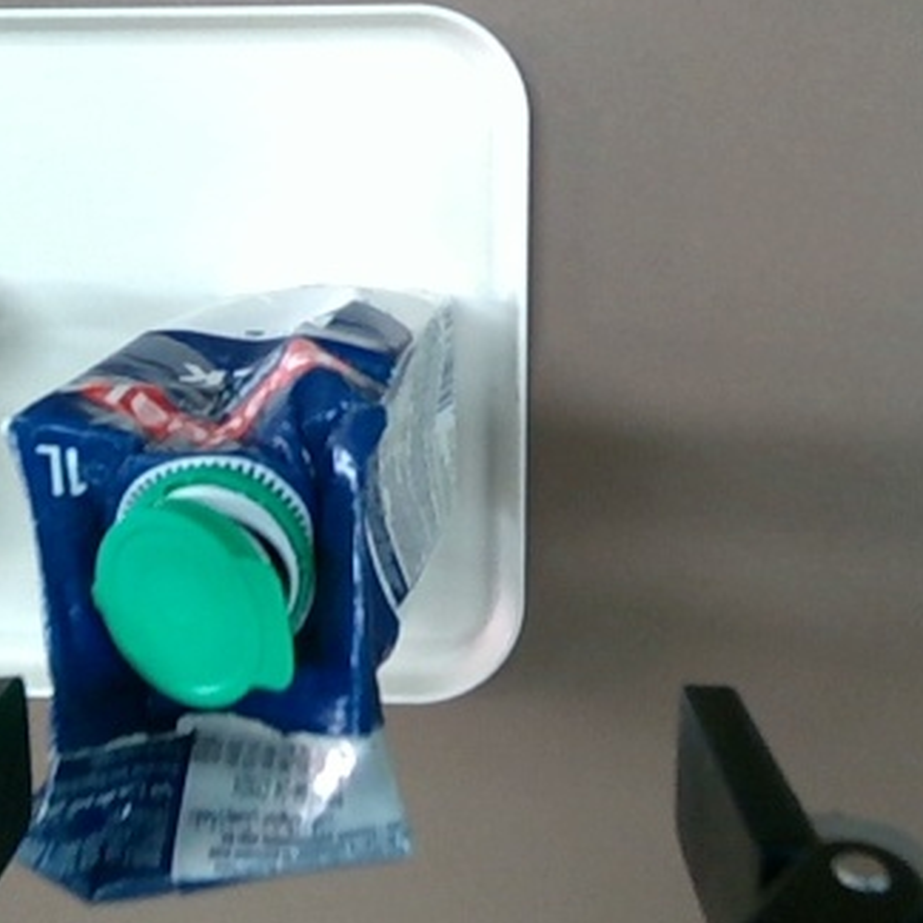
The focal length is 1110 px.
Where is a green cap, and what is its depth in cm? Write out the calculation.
Pixel: (192, 608)
Edges: (158, 503), (226, 706)
Size in the image = sqrt((226 - 158)^2 + (706 - 503)^2) = 214 px
True size ≈ 3.1 cm
Depth = focal length * true size / size in the image = 1110 * 3.1 / 214 = 16.1 cm
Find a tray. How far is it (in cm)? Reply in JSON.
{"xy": [98, 172], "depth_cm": 35.0}
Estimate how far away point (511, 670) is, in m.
0.364
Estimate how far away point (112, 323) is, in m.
0.355
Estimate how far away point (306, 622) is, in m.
0.170
